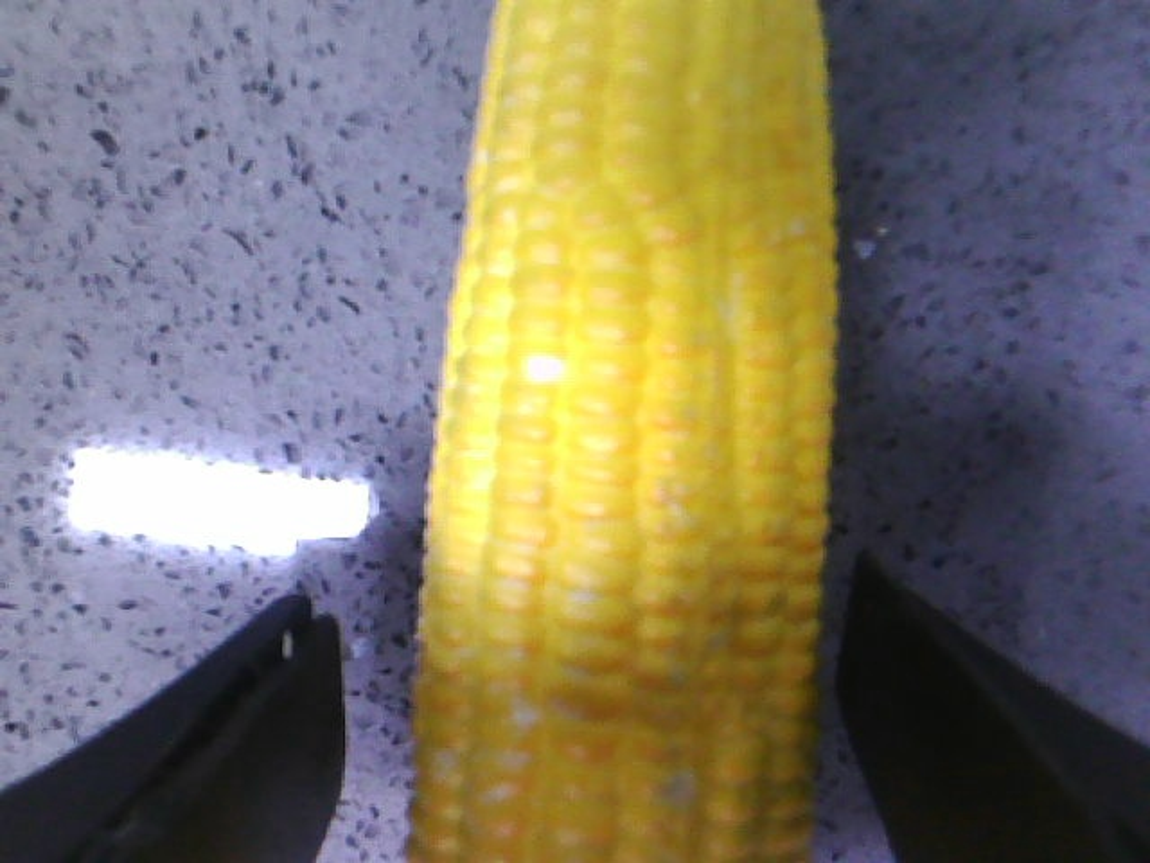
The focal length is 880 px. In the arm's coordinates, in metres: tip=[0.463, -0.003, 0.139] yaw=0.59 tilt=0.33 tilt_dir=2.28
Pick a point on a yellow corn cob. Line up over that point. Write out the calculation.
Yellow corn cob: at (629, 504)
Going straight down, the gripper lands at: (591, 653)
Gap right in the image: about 0.006 m
Gap up in the image: about 0.024 m
Image right, in the arm's axes = (cos(yaw), sin(yaw)) = (cos(0.59), sin(0.59)) = (0.831, 0.556)
Image up, in the arm's axes = (-sin(yaw), cos(yaw)) = (-0.556, 0.831)
Move = gap right * image right + gap up * image up = 0.006 * (0.831, 0.556) + 0.024 * (-0.556, 0.831) = (-0.008, 0.023) m
Target = tip + move = (0.463, -0.003) + (-0.008, 0.023) = (0.455, 0.020) m
Distance to move = sqrt((-0.008)^2 + 0.023^2) = 0.024 m
Lined up before moving (within 0.02 m)? 0.024 >= 0.02, so no
